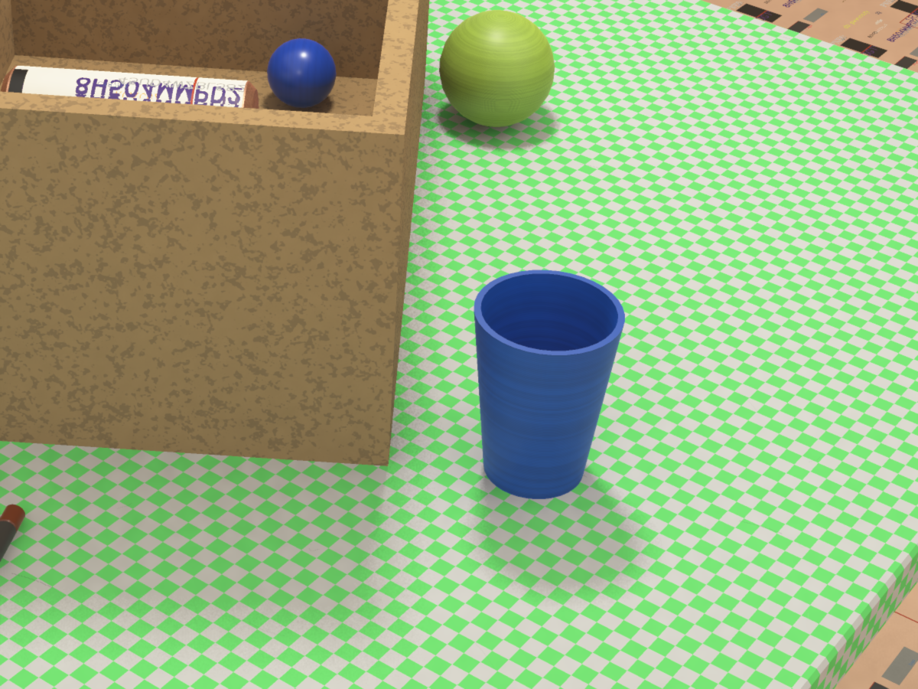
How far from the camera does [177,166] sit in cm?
80.8

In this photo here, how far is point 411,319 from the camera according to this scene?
3.250 feet

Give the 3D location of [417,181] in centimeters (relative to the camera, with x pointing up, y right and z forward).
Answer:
(9.0, -2.3, 110.2)

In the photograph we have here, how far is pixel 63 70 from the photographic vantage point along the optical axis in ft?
3.498

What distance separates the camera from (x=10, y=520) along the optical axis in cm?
83.5

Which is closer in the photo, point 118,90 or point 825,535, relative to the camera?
point 825,535

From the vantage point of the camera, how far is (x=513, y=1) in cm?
129.8

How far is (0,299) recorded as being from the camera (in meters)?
0.848

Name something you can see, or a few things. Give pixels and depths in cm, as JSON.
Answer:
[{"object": "cup", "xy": [542, 386], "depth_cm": 83.6}]

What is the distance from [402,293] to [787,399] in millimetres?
192

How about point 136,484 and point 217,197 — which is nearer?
point 217,197

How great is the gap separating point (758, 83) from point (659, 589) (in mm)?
479

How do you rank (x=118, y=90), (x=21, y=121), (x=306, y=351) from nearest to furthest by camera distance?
(x=21, y=121)
(x=306, y=351)
(x=118, y=90)

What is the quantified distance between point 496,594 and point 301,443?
0.121 meters

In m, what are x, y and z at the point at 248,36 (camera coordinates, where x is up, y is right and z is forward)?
(0.183, -0.125, 1.178)

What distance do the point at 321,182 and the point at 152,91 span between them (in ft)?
0.905

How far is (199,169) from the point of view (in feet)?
2.653

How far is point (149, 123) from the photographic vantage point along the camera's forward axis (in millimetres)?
797
